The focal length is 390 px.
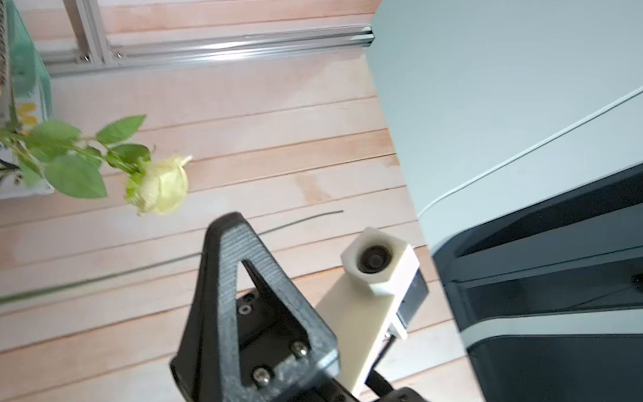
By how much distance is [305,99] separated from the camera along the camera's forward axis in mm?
828

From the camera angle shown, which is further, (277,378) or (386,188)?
(386,188)

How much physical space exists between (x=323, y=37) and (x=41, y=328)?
28.71 inches

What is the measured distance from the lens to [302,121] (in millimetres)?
811

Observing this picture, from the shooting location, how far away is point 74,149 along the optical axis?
32.9 cm

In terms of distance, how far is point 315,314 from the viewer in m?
0.175

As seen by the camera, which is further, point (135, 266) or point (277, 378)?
point (135, 266)

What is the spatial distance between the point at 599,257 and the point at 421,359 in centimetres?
207.6

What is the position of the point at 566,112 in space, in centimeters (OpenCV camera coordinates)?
(95.3, -33.5, 176.4)

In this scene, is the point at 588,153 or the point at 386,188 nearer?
the point at 386,188

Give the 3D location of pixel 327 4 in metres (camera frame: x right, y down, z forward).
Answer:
(0.006, -0.365, 0.789)

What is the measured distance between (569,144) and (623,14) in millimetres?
475

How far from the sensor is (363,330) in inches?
8.38

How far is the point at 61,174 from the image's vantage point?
0.328 meters

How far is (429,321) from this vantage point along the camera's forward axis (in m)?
0.799

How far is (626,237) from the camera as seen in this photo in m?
2.256

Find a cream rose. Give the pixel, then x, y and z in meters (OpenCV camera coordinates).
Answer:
(161, 191), at (-0.168, -0.010, 0.391)

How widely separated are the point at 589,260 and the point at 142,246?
8.279ft
